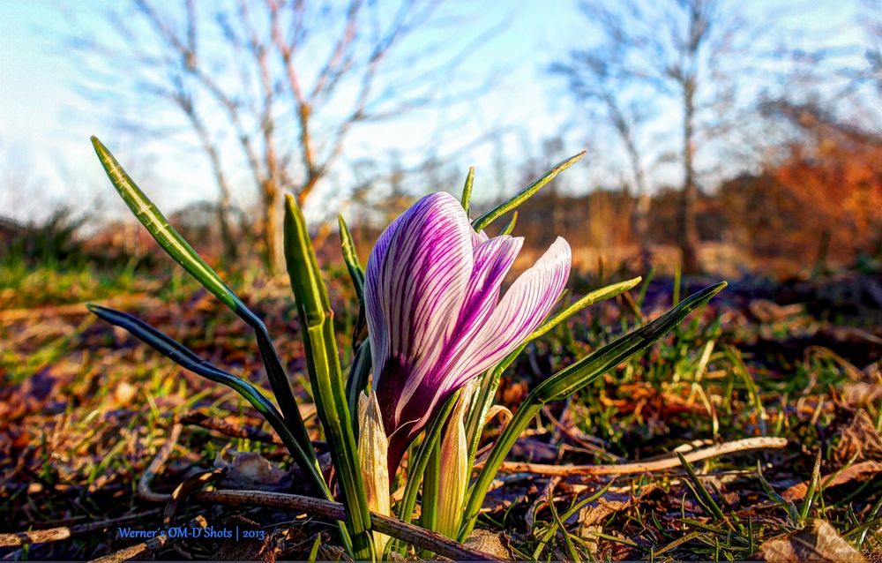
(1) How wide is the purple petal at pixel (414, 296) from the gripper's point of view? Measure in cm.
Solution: approx. 1.7 centimeters
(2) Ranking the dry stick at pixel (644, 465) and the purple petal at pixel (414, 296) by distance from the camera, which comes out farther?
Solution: the dry stick
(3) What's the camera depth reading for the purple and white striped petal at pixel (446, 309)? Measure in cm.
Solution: approx. 14.1 centimeters
